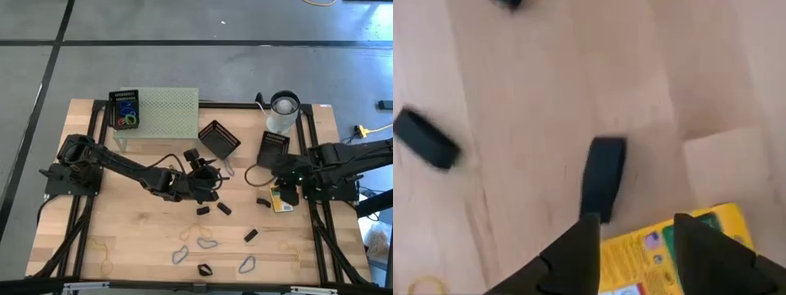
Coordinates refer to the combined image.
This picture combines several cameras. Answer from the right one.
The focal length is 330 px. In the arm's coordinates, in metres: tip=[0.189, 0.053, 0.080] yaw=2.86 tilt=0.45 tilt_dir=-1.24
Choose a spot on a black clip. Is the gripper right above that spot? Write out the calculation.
Black clip: pixel (603, 175)
Where the gripper would land: (670, 203)
Offset right in the picture ≈ -0.037 m
Offset up in the picture ≈ 0.016 m
Picture right, in the arm's axes = (cos(yaw), sin(yaw)) = (cos(2.86), sin(2.86)) = (-0.961, 0.278)
Picture up, in the arm's axes = (-sin(yaw), cos(yaw)) = (-0.278, -0.961)
Move = offset right × picture right + offset up × picture up = -0.037 × (-0.961, 0.278) + 0.016 × (-0.278, -0.961) = (0.031, -0.026) m
Goal = tip + move = (0.189, 0.053) + (0.031, -0.026) = (0.220, 0.027) m
Distance to move = √(0.031² + (-0.026)²) = 0.040 m
Lined up (within 0.02 m)? 0.040 ≥ 0.02, so no
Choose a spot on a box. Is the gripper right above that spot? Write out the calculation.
Box: pixel (654, 286)
Where the gripper would land: (670, 203)
Offset right in the picture ≈ -0.008 m
Offset up in the picture ≈ -0.048 m
Picture right, in the arm's axes = (cos(yaw), sin(yaw)) = (cos(2.86), sin(2.86)) = (-0.961, 0.278)
Picture up, in the arm's axes = (-sin(yaw), cos(yaw)) = (-0.278, -0.961)
Move = offset right × picture right + offset up × picture up = -0.008 × (-0.961, 0.278) + (-0.048) × (-0.278, -0.961) = (0.021, 0.044) m
Goal = tip + move = (0.189, 0.053) + (0.021, 0.044) = (0.210, 0.097) m
Distance to move = √(0.021² + 0.044²) = 0.049 m
Lined up (within 0.02 m)? 0.049 ≥ 0.02, so no
